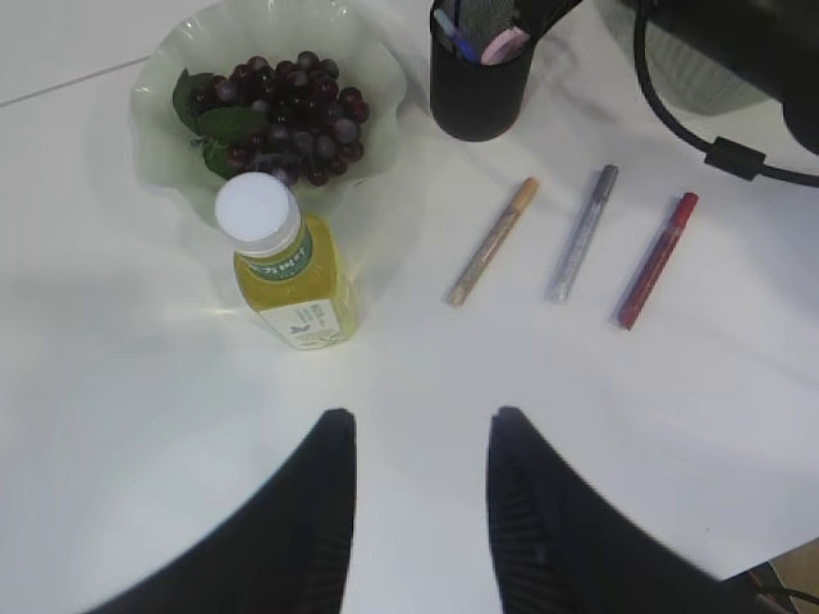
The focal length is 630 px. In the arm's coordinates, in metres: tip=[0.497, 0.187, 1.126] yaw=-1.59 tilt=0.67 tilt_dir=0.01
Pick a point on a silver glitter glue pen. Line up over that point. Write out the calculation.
Silver glitter glue pen: pixel (572, 261)
Spot straight below the gripper: (423, 475)
Error right in the image ≈ 0.120 m
Error up in the image ≈ 0.165 m
Image right, in the arm's axes = (cos(yaw), sin(yaw)) = (cos(-1.59), sin(-1.59)) = (-0.019, -1.000)
Image up, in the arm's axes = (-sin(yaw), cos(yaw)) = (1.000, -0.019)
Move = error right · image right + error up · image up = 0.120 · (-0.019, -1.000) + 0.165 · (1.000, -0.019) = (0.163, -0.123) m
Target = tip + move = (0.497, 0.187) + (0.163, -0.123) = (0.660, 0.064) m
Distance to move = √(0.163² + (-0.123)²) = 0.204 m
Lined up already (within 0.02 m)? 0.204 ≥ 0.02, so no
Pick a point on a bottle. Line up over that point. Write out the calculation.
Bottle: pixel (291, 280)
Spot straight below the gripper: (423, 475)
Error right in the image ≈ -0.076 m
Error up in the image ≈ 0.105 m
Image right, in the arm's axes = (cos(yaw), sin(yaw)) = (cos(-1.59), sin(-1.59)) = (-0.019, -1.000)
Image up, in the arm's axes = (-sin(yaw), cos(yaw)) = (1.000, -0.019)
Move = error right · image right + error up · image up = -0.076 · (-0.019, -1.000) + 0.105 · (1.000, -0.019) = (0.106, 0.074) m
Target = tip + move = (0.497, 0.187) + (0.106, 0.074) = (0.603, 0.261) m
Distance to move = √(0.106² + 0.074²) = 0.129 m
Lined up already (within 0.02 m)? 0.129 ≥ 0.02, so no
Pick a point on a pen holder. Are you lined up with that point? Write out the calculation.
Pen holder: pixel (476, 99)
Spot straight below the gripper: (423, 475)
Error right in the image ≈ 0.041 m
Error up in the image ≈ 0.280 m
Image right, in the arm's axes = (cos(yaw), sin(yaw)) = (cos(-1.59), sin(-1.59)) = (-0.019, -1.000)
Image up, in the arm's axes = (-sin(yaw), cos(yaw)) = (1.000, -0.019)
Move = error right · image right + error up · image up = 0.041 · (-0.019, -1.000) + 0.280 · (1.000, -0.019) = (0.279, -0.046) m
Target = tip + move = (0.497, 0.187) + (0.279, -0.046) = (0.776, 0.141) m
Distance to move = √(0.279² + (-0.046)²) = 0.283 m
Lined up (within 0.02 m)? 0.283 ≥ 0.02, so no
